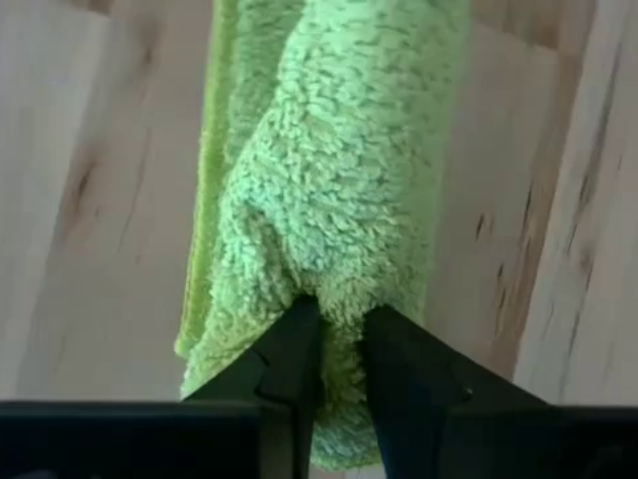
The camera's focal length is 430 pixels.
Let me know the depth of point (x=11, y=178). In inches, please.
3.7

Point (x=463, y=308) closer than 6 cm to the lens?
No.

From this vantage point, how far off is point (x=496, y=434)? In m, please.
0.047

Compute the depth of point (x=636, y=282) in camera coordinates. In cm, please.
12.9

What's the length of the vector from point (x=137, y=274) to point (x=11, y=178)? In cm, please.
3.5

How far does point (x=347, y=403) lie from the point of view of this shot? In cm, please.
9.5

